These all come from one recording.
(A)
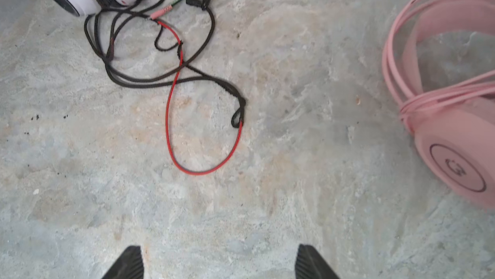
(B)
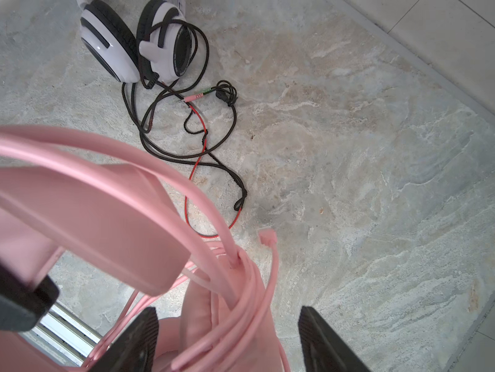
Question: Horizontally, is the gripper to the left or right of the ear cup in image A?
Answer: left

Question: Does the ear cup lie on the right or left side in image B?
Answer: left

